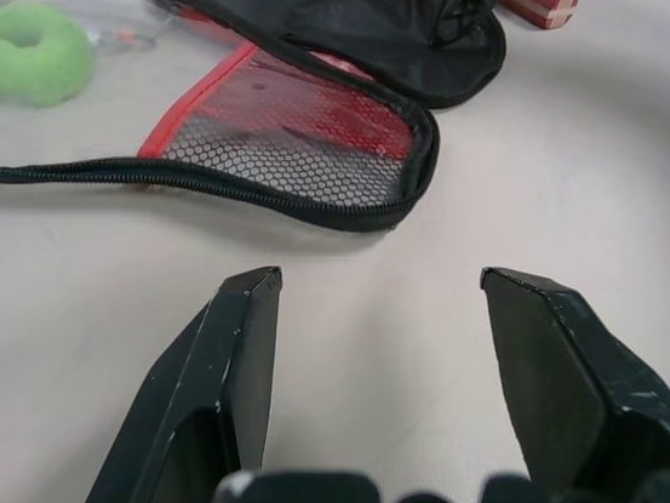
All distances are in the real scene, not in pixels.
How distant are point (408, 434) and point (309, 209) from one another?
0.084 meters

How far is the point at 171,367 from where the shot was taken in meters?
0.066

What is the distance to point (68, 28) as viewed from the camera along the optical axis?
24.2 centimetres

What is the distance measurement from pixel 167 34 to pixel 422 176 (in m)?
0.187

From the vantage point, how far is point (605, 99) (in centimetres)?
28.8

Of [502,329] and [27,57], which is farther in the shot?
[27,57]

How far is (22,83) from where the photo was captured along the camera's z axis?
0.226 metres

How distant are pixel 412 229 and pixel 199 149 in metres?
0.095

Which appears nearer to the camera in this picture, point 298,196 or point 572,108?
point 298,196

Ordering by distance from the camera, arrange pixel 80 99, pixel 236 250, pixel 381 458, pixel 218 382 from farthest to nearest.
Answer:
pixel 80 99
pixel 236 250
pixel 381 458
pixel 218 382

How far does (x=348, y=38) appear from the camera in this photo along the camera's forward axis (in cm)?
28.6

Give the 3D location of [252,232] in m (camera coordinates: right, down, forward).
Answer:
(-0.032, -0.008, 0.190)

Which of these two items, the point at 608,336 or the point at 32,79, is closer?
the point at 608,336

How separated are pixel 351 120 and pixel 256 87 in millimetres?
51

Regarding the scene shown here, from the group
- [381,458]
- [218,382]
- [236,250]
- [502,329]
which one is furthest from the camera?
[236,250]

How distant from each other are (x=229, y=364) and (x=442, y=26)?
27.8 cm

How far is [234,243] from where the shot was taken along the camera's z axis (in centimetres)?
18.6

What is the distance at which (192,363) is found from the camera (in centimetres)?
6.6

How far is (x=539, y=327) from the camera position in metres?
0.076

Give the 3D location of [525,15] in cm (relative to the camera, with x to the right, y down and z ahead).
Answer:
(14.7, -18.2, 35.9)

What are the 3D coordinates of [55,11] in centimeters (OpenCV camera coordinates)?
(-14.7, -12.6, 24.8)

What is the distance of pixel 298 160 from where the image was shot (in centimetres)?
20.9

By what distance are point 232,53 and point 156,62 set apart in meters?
0.048
